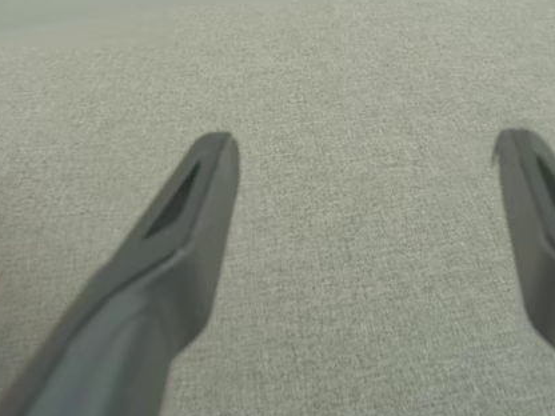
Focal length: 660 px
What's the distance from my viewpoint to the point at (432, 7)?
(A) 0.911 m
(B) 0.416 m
B
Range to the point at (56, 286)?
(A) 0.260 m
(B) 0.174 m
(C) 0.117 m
A
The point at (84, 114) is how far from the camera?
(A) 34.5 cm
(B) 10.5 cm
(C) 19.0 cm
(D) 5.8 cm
A
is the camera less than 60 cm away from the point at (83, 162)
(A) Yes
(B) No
A
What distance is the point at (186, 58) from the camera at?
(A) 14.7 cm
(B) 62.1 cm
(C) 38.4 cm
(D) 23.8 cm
C
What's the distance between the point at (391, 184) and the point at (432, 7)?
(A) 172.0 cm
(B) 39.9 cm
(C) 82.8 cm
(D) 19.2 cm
D
